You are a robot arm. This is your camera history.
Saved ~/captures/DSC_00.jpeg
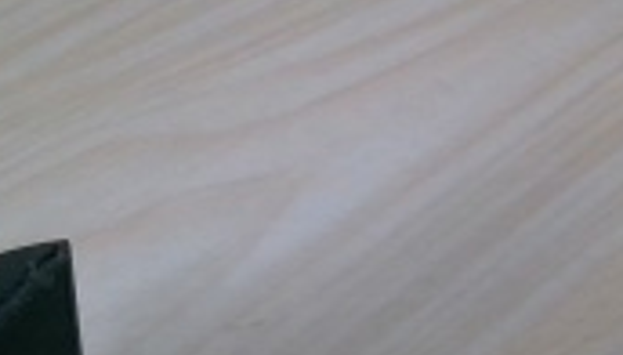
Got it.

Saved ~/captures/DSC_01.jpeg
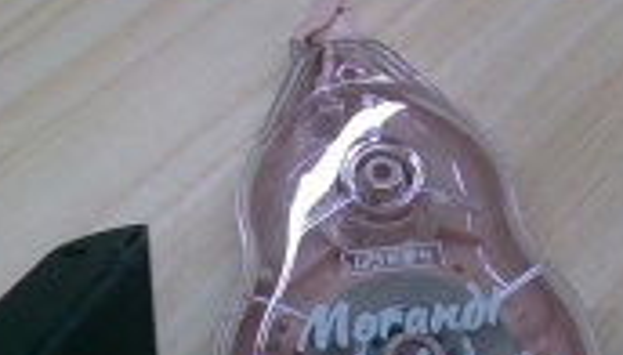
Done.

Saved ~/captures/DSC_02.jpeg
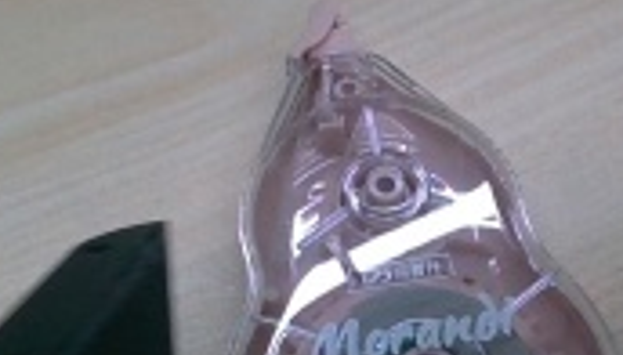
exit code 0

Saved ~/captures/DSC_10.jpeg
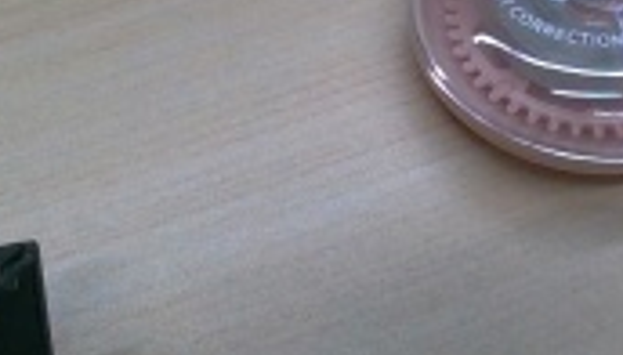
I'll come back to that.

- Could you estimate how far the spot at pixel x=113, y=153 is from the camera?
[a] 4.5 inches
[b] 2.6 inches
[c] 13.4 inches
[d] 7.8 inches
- [a] 4.5 inches
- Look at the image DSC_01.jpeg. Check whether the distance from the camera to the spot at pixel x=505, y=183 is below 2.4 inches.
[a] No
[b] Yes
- [a] No
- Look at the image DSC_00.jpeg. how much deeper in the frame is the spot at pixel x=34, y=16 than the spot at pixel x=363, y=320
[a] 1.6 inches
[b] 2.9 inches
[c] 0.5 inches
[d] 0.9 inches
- [a] 1.6 inches
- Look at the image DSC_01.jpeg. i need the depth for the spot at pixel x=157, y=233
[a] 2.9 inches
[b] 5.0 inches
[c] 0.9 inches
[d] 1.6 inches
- [b] 5.0 inches
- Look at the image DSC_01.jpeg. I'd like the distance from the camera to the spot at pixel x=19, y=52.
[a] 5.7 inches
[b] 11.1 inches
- [a] 5.7 inches
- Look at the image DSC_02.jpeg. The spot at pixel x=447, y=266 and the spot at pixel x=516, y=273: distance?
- 0.3 inches
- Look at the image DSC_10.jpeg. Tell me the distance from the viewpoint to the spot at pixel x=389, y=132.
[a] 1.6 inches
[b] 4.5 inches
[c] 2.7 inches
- [b] 4.5 inches
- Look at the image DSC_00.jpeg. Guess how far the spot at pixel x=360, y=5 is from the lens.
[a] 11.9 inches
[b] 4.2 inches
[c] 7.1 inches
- [c] 7.1 inches
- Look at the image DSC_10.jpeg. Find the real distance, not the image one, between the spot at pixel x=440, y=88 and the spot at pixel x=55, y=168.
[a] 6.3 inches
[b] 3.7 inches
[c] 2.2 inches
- [c] 2.2 inches
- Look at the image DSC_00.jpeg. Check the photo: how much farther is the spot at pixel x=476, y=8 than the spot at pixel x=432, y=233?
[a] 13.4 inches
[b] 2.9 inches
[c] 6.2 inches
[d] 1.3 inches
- [d] 1.3 inches
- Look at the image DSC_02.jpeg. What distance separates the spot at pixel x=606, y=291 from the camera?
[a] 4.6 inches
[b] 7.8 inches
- [a] 4.6 inches
